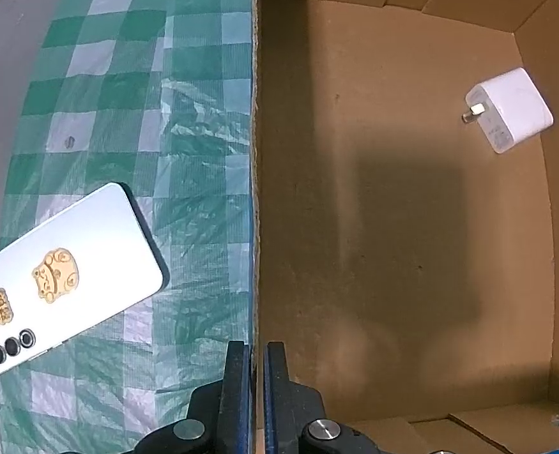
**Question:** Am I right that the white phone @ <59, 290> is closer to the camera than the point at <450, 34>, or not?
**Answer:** yes

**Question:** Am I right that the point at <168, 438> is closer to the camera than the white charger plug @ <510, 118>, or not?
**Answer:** yes

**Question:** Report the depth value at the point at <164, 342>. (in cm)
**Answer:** About 21.8 cm from the camera.

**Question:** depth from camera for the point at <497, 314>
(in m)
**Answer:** It's 0.231 m away.

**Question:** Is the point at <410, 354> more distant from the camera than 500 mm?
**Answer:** no

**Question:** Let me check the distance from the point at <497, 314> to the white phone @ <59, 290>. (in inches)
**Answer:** They're about 11.2 in apart.

